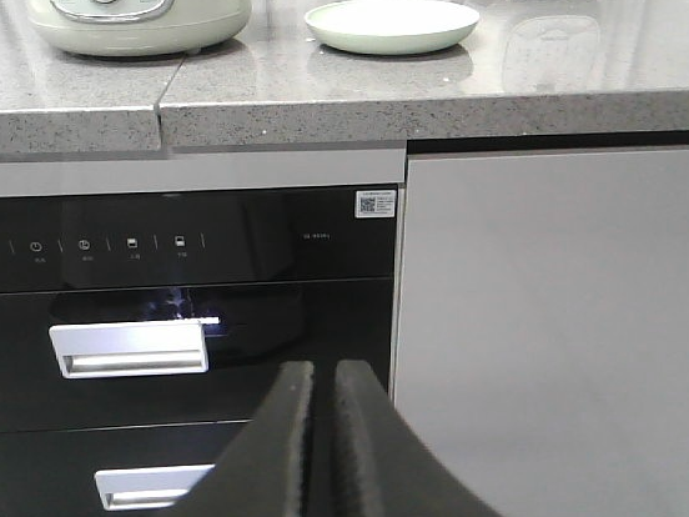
> For my depth test, please say which of the point at (566, 437) and the point at (100, 145) is the farther object.
A. the point at (100, 145)
B. the point at (566, 437)
B
> How far is the point at (680, 189) from where the picture was taken?
A. 134 centimeters
B. 62 centimeters
B
> In terms of distance from the camera, does the point at (160, 227) exceed the point at (212, 495)?
A. Yes
B. No
A
> Guess how far the point at (674, 344) is from the lens.
A. 37 centimeters
B. 74 centimeters
C. 19 centimeters
D. 10 centimeters
B
> does the camera sit more than 30 centimeters from the point at (156, 426)
A. No
B. Yes
B
